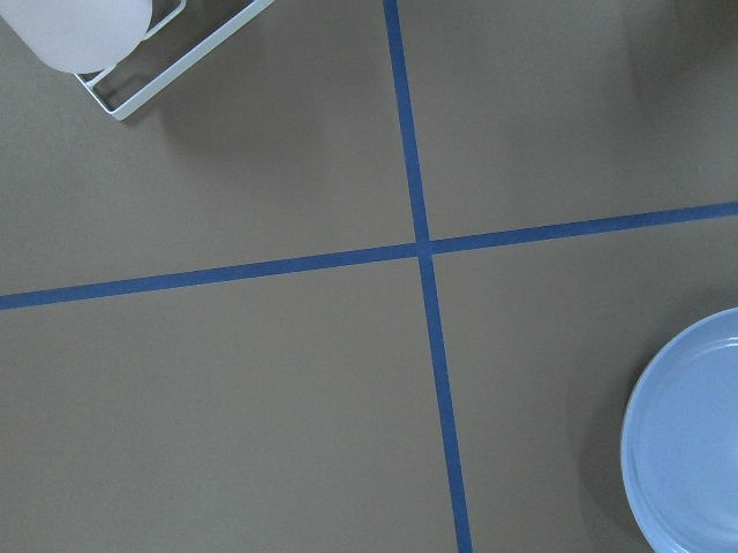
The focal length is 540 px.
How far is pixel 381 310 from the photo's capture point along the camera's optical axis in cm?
38.0

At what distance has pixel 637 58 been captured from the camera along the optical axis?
1.287 ft

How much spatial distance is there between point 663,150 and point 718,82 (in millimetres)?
67

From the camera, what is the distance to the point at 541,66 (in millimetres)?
391

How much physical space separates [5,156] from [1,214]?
0.140 feet

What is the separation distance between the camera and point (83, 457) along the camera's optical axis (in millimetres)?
373

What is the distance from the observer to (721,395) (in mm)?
377

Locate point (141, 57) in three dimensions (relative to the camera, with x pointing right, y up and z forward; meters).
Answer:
(-0.165, 0.161, 0.388)

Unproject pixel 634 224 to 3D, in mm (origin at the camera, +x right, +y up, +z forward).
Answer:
(191, 40, 385)

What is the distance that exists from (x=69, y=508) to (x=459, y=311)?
0.305 m

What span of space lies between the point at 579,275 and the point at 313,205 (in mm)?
197

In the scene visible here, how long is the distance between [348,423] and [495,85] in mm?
265

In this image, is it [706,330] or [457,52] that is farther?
[457,52]

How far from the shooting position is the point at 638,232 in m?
0.386

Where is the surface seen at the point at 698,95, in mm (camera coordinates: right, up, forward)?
(241, 135, 391)

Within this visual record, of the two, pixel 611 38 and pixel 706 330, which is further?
pixel 611 38

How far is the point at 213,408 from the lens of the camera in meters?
0.376

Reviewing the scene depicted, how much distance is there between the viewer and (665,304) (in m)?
0.384

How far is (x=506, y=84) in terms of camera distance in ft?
1.280

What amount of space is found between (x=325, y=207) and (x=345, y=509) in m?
0.212
